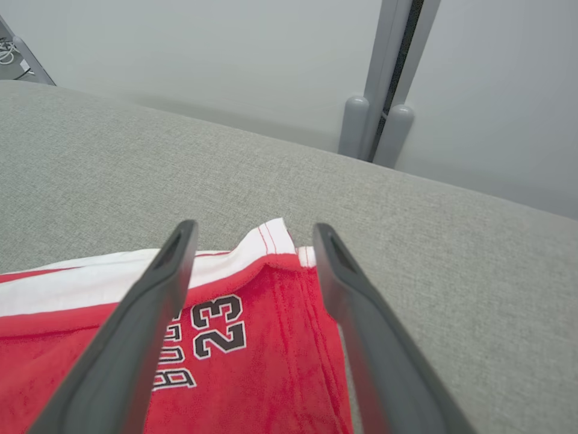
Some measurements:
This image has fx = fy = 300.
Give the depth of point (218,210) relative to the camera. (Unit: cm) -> 22.4cm
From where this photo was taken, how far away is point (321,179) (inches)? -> 9.8in
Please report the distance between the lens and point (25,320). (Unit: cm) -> 14.9cm
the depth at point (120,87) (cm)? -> 69.8cm
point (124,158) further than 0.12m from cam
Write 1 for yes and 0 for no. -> 1
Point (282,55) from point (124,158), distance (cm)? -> 32.6cm
